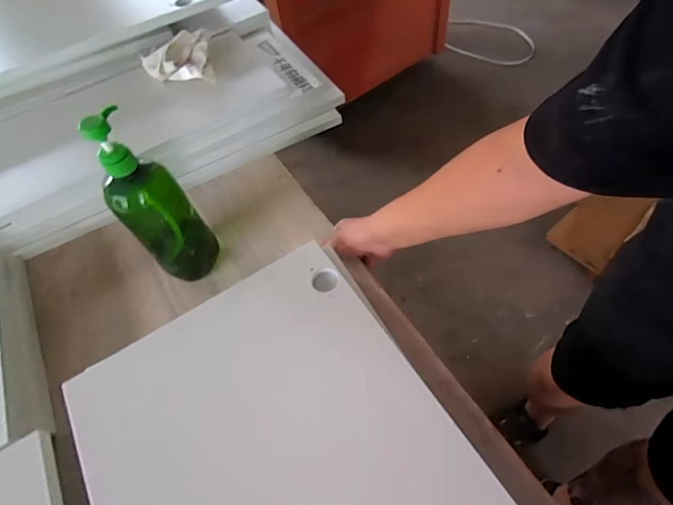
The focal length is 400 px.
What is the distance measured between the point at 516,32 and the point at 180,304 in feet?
6.72

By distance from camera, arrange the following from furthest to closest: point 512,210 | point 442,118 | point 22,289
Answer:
point 442,118 > point 22,289 > point 512,210

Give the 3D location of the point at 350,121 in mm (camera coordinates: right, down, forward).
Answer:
(65, -561, 1700)

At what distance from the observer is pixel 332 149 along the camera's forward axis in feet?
5.47

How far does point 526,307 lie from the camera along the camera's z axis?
119.4cm

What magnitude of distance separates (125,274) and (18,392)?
0.20 meters

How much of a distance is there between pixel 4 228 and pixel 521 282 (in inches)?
49.60

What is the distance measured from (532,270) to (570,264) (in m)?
0.11

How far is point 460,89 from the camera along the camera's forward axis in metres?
1.71

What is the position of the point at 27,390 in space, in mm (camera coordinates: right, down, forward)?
(-379, 169, 509)

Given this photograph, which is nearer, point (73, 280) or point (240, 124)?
point (73, 280)

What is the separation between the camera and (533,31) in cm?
188.3

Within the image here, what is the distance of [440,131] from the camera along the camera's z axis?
170.4 cm

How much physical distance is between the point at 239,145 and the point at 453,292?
83.0cm

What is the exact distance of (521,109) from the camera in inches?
65.75

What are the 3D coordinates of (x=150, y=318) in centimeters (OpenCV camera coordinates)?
(-27.7, 9.9, 61.0)

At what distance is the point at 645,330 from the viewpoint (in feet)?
1.50

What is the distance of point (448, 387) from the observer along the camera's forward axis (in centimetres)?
49.2

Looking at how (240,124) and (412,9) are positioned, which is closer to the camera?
(240,124)

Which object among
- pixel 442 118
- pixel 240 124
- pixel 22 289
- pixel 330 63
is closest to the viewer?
pixel 22 289

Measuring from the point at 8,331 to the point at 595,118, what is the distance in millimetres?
709

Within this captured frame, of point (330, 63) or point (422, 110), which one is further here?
point (422, 110)

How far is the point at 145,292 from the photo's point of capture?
62.8 centimetres
